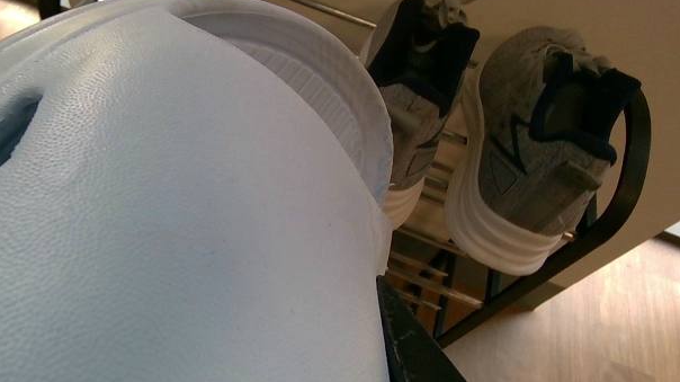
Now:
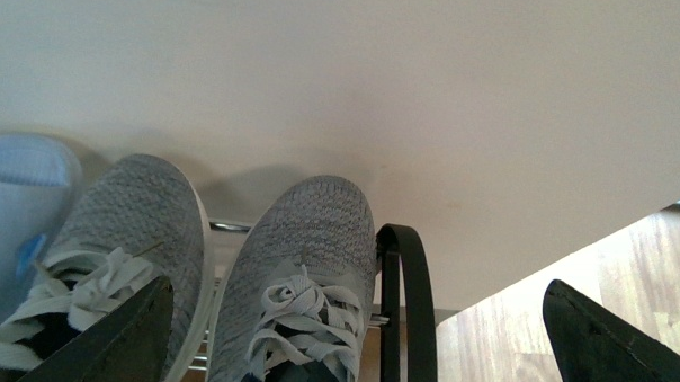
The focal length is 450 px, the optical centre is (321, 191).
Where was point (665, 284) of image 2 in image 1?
out of view
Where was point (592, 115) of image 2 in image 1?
out of view
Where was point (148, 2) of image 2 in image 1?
out of view
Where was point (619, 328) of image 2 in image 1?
on the gripper
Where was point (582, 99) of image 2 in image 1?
out of view
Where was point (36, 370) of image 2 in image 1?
on the gripper
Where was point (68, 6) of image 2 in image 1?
out of view
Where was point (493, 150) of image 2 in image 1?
out of view
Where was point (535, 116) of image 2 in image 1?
out of view
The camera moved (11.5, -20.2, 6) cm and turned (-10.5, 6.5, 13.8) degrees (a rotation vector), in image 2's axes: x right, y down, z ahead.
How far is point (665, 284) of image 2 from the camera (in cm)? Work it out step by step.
Same point in image 1: out of view, so can't triangulate
Depth: about 103.3 cm
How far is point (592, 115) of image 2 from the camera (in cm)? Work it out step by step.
Same point in image 1: out of view, so can't triangulate
Depth: about 26.6 cm
